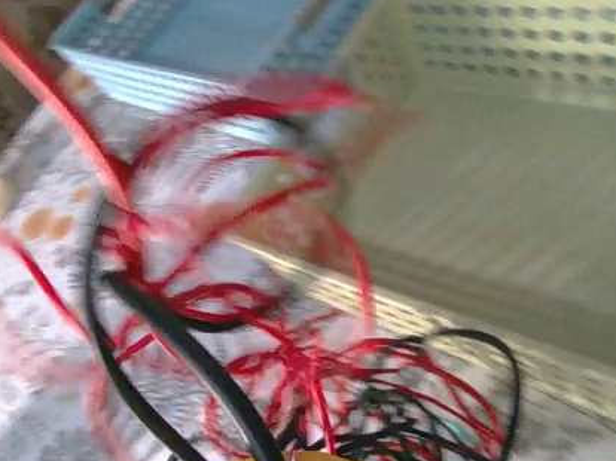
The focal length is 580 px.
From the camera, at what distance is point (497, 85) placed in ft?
1.356

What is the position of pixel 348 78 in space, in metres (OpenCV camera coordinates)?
(0.027, -0.100, 0.390)

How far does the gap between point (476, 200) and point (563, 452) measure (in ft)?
0.526

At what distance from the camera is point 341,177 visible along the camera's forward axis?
40.7cm

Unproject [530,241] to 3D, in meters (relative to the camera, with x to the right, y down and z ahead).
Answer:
(0.131, 0.007, 0.347)

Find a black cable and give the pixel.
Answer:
[195, 351]

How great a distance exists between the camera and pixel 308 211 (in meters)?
0.387

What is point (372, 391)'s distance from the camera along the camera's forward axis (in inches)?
12.70

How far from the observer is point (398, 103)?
43.8 cm

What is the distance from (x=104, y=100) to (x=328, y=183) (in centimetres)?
35.6

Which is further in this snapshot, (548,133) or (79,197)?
(79,197)

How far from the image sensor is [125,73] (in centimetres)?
52.3

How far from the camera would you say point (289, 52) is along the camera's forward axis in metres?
0.427

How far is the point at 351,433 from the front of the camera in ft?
1.017

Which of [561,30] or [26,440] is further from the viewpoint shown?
[26,440]

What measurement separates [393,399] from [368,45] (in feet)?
0.758

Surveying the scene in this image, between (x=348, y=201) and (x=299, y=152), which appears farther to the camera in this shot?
(x=348, y=201)

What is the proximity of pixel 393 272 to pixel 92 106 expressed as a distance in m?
0.431
